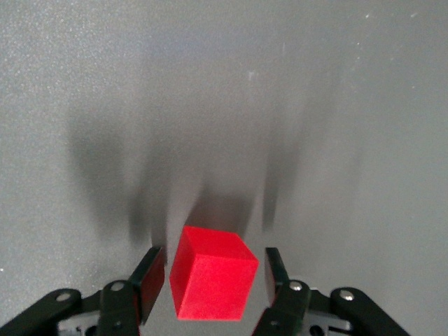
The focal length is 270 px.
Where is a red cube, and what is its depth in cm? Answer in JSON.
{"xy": [213, 269], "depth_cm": 12.8}
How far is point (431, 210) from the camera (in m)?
0.22
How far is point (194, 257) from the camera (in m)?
0.12
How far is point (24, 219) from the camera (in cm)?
12.9
